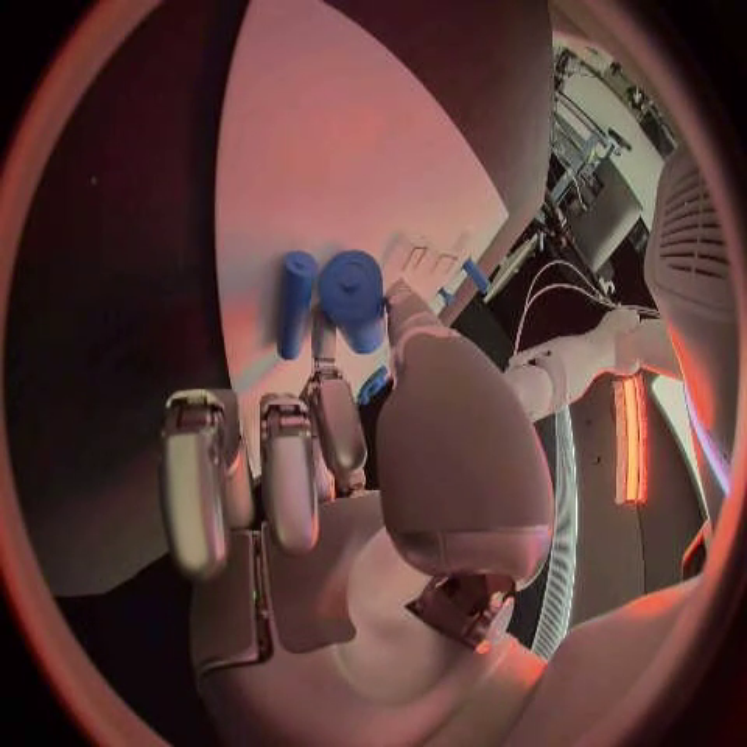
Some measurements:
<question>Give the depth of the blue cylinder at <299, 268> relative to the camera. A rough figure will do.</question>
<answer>roughly 3 inches</answer>
